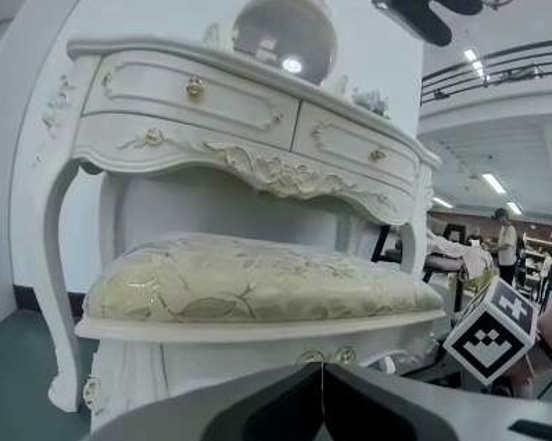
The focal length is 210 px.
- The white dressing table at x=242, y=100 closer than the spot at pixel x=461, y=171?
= Yes
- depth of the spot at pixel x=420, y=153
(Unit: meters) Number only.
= 0.522
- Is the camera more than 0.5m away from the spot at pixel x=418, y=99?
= Yes
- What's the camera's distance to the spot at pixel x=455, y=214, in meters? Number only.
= 5.000
